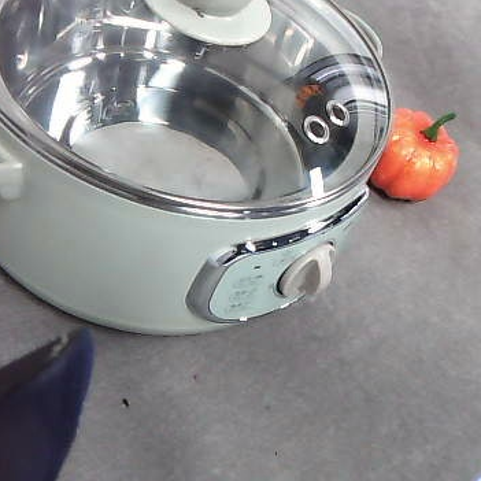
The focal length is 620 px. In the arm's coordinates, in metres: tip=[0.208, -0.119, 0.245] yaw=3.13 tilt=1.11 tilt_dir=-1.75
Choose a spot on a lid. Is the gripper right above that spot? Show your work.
Lid: pixel (150, 108)
Spot straight below the gripper: below the picture
Offset right in the picture ≈ -0.053 m
Offset up in the picture ≈ 0.307 m
Picture right, in the arm's axes = (cos(yaw), sin(yaw)) = (cos(3.13), sin(3.13)) = (-1.000, 0.012)
Picture up, in the arm's axes = (-sin(yaw), cos(yaw)) = (-0.012, -1.000)
Move = offset right × picture right + offset up × picture up = -0.053 × (-1.000, 0.012) + 0.307 × (-0.012, -1.000) = (0.049, -0.308) m
New position = tip + move = (0.208, -0.119) + (0.049, -0.308) = (0.257, -0.427) m
Length of the move = √(0.049² + (-0.308)²) = 0.312 m
Lined up (within 0.02 m)? 0.312 ≥ 0.02, so no
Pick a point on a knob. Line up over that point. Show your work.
Knob: pixel (309, 273)
Spot straight below the gripper: below the picture
Offset right in the picture ≈ 0.053 m
Offset up in the picture ≈ 0.138 m
Picture right, in the arm's axes = (cos(yaw), sin(yaw)) = (cos(3.13), sin(3.13)) = (-1.000, 0.012)
Picture up, in the arm's axes = (-sin(yaw), cos(yaw)) = (-0.012, -1.000)
Move = offset right × picture right + offset up × picture up = 0.053 × (-1.000, 0.012) + 0.138 × (-0.012, -1.000) = (-0.055, -0.137) m
New position = tip + move = (0.208, -0.119) + (-0.055, -0.137) = (0.153, -0.256) m
Length of the move = √((-0.055)² + (-0.137)²) = 0.148 m
Lined up to begin with (within 0.02 m)? 0.148 ≥ 0.02, so no
